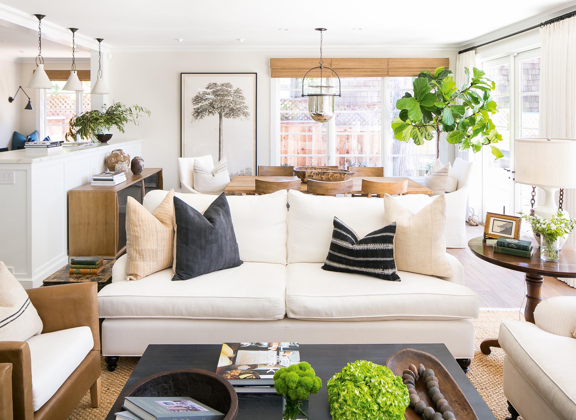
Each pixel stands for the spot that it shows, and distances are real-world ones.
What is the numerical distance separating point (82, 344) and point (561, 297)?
2.27 meters

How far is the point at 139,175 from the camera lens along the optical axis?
19.6 feet

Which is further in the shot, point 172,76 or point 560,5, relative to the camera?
point 172,76

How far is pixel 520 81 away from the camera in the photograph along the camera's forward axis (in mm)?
5582

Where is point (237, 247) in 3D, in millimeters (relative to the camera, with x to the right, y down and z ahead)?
(-330, 245, 3076)

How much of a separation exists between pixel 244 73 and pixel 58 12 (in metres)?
2.89

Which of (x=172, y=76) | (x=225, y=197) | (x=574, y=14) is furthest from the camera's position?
(x=172, y=76)

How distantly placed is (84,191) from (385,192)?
298 centimetres

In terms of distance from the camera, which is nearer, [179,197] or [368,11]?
[179,197]

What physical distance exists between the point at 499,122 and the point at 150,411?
6.00 metres

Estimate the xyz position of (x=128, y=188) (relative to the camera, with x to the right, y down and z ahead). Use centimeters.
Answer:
(-181, -24, 533)

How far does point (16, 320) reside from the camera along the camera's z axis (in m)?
1.96

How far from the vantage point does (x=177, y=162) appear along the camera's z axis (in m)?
7.36

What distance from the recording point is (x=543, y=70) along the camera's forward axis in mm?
4695

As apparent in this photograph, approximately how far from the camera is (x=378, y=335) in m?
2.64

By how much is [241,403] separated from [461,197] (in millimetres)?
4351

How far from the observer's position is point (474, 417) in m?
1.56

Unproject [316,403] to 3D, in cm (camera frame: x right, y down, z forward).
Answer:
(10, 68, 166)

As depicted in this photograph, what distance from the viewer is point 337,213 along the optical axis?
3193 mm

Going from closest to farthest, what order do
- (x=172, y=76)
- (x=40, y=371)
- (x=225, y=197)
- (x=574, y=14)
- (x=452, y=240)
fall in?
(x=40, y=371) → (x=225, y=197) → (x=574, y=14) → (x=452, y=240) → (x=172, y=76)

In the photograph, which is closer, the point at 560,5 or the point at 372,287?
the point at 372,287

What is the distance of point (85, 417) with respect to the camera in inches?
87.4

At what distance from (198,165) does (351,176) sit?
1.82 metres
